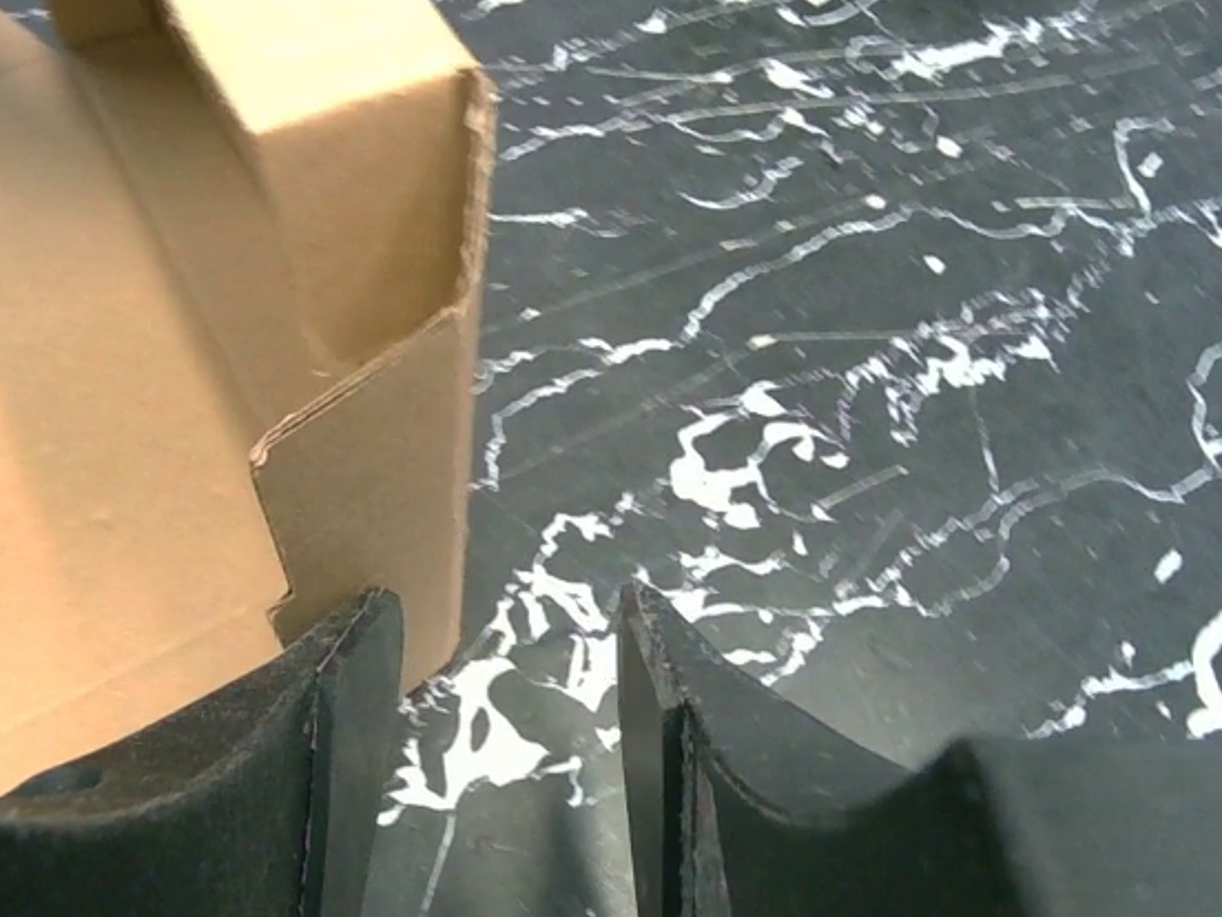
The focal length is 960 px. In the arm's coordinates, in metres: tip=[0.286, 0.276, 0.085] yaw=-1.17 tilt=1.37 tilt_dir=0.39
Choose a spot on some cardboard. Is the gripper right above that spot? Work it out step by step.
Cardboard: at (45, 300)
Where the gripper would land: (500, 728)
Error right in the image ≈ -0.122 m
Error up in the image ≈ 0.112 m
Image right, in the arm's axes = (cos(yaw), sin(yaw)) = (cos(-1.17), sin(-1.17)) = (0.390, -0.921)
Image up, in the arm's axes = (-sin(yaw), cos(yaw)) = (0.921, 0.390)
Move = error right * image right + error up * image up = -0.122 * (0.390, -0.921) + 0.112 * (0.921, 0.390) = (0.056, 0.156) m
Goal = tip + move = (0.286, 0.276) + (0.056, 0.156) = (0.342, 0.432) m
Length of the move = sqrt(0.056^2 + 0.156^2) = 0.166 m
Lined up (within 0.02 m)? 0.166 >= 0.02, so no
